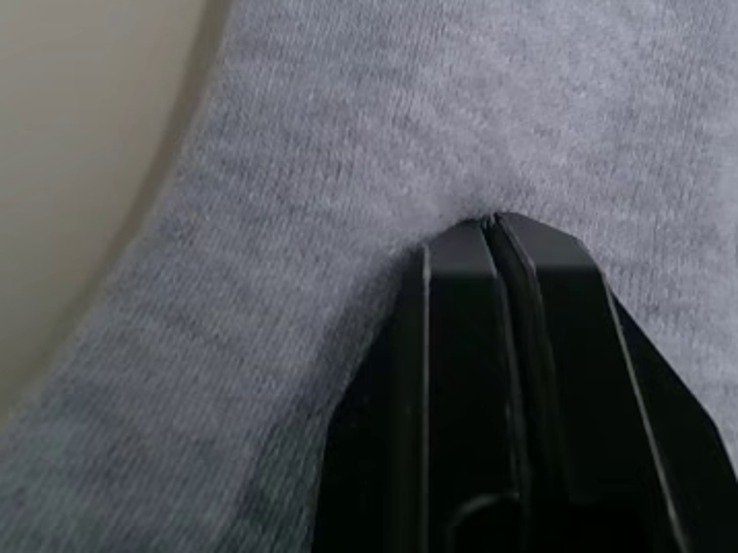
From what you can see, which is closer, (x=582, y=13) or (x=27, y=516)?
(x=27, y=516)

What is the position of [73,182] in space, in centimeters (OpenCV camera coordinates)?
(-3.0, -1.0, 8.5)

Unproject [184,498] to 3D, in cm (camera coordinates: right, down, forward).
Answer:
(-1.6, 2.0, 7.4)

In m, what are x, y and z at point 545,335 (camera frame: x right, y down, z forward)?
(0.014, 0.005, 0.066)

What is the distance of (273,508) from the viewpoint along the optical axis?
0.248ft

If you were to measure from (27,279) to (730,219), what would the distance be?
0.08 m

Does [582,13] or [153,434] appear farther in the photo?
[582,13]

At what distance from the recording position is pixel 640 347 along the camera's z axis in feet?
0.22

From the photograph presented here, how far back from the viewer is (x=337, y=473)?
6.2 centimetres

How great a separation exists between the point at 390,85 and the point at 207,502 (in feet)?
0.16

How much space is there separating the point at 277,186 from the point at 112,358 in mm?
24

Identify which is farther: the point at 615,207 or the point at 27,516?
the point at 615,207

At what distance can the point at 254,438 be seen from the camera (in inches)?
3.04

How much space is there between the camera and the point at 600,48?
0.10 meters

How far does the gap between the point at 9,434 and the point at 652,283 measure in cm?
7.1

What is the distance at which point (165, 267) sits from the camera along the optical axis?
82 mm

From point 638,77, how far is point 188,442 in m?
0.07

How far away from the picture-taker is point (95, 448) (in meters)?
0.07

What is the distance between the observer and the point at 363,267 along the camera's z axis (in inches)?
3.35

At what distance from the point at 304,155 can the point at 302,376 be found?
0.02 m

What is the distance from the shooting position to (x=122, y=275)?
82mm
